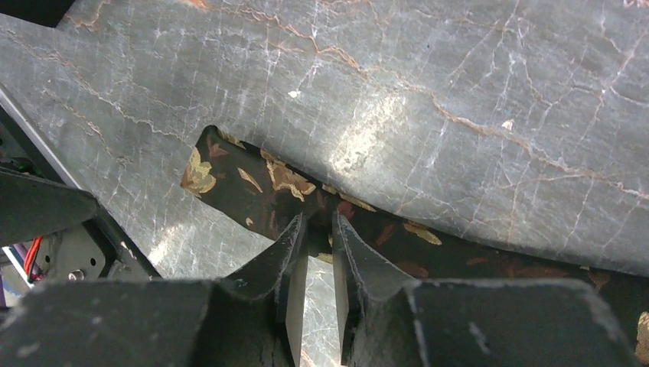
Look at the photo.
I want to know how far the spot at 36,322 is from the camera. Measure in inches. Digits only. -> 1.2
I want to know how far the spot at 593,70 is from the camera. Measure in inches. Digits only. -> 5.1
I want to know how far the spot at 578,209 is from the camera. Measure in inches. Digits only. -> 5.4
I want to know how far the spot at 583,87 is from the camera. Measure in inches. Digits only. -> 5.2
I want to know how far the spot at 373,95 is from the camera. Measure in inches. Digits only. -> 6.5
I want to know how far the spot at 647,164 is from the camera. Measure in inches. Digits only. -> 5.0
